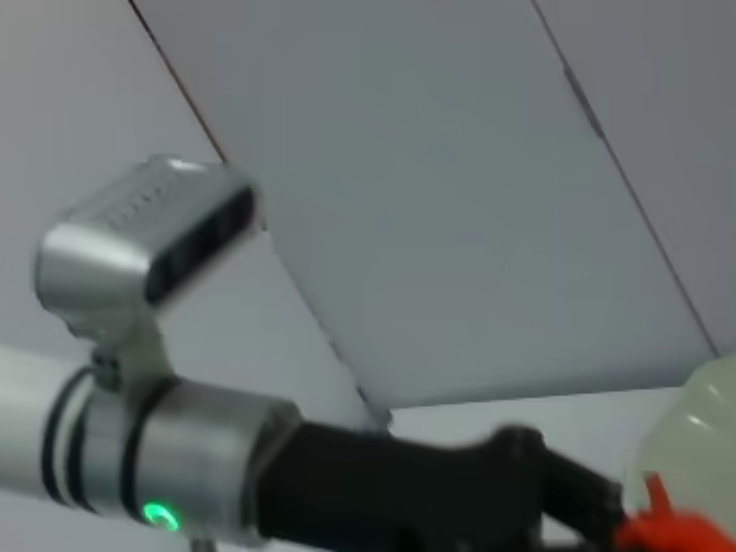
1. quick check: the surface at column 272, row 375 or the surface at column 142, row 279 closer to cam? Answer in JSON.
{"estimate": "surface at column 142, row 279"}
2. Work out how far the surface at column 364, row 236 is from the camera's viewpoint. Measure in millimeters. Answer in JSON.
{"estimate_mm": 1009}
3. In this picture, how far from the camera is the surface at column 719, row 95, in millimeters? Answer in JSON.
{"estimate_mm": 700}
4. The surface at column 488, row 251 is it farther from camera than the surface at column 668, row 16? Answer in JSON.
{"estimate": true}
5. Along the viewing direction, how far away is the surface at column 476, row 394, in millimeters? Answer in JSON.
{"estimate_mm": 1011}
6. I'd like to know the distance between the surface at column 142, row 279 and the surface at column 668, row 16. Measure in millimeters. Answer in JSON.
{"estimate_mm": 381}
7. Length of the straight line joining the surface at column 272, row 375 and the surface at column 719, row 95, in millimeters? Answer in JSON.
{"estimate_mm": 507}
